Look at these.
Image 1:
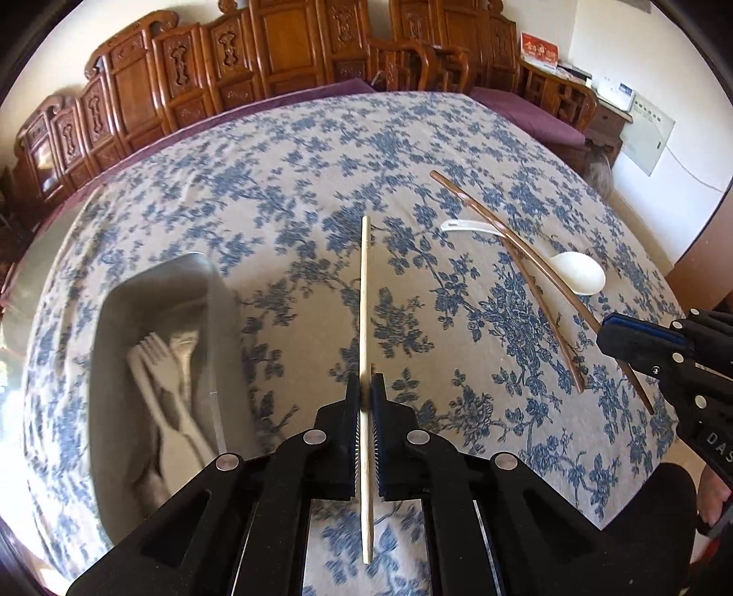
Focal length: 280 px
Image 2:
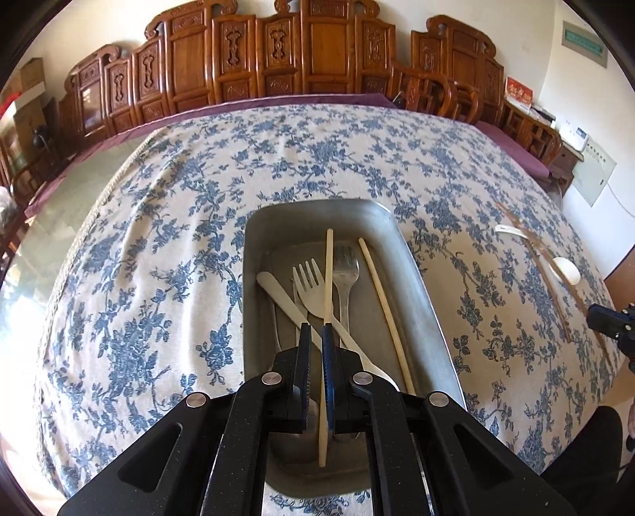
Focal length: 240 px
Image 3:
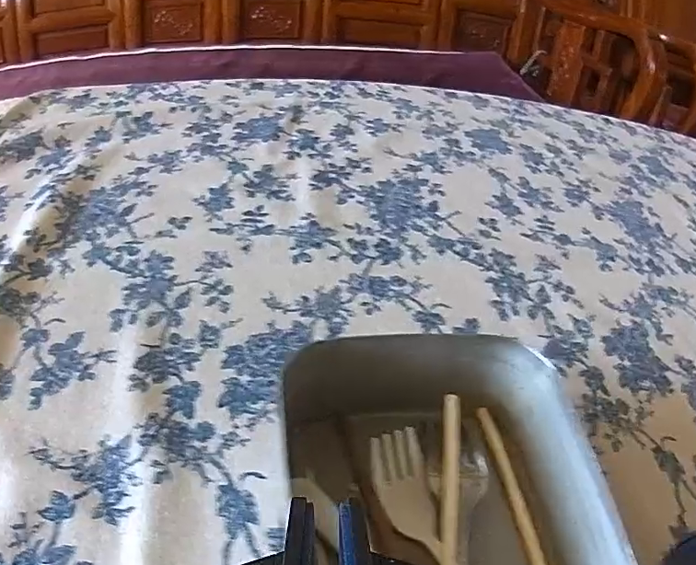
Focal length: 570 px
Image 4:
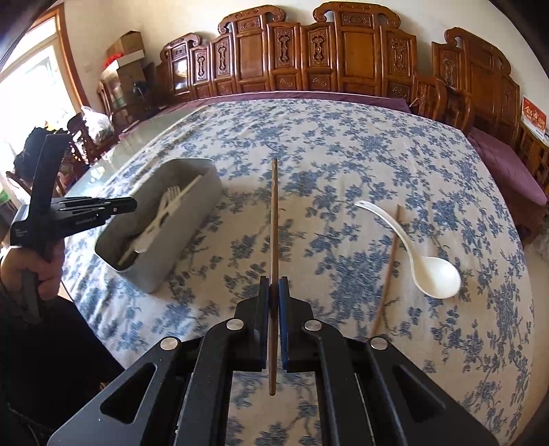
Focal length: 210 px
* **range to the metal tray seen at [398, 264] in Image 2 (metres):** 0.193
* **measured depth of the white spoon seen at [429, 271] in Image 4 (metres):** 0.182
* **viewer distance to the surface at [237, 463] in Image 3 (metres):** 0.244
